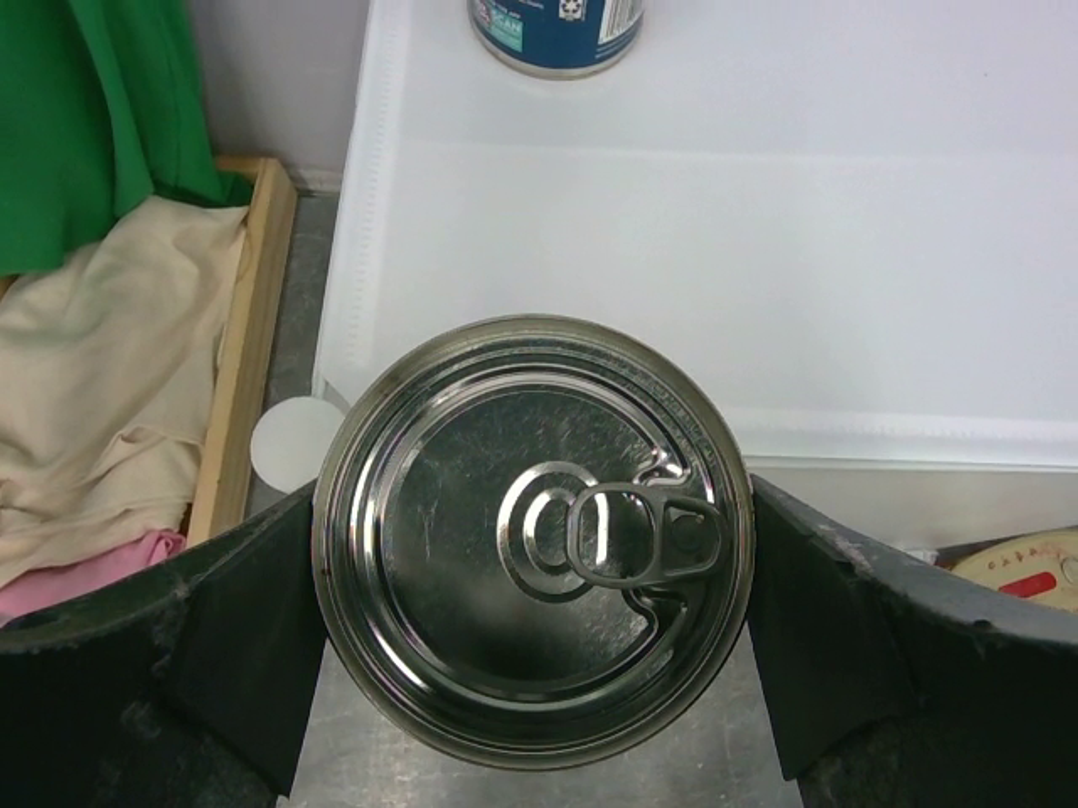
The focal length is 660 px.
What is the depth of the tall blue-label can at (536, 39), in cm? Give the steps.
Real span ≈ 7.1 cm
Endpoints: (482, 39), (635, 39)
Apparent span = 635 − 482 = 153 px
Distance from the camera = focal length × real span / apparent span = 660 × 7.1 / 153 = 30.6 cm
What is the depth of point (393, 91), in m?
0.290
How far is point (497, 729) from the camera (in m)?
0.109
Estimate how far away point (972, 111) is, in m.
0.304
